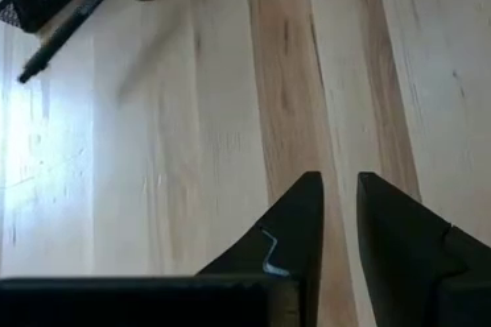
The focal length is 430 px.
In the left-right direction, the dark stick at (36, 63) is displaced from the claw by 23.1 centimeters to the left.
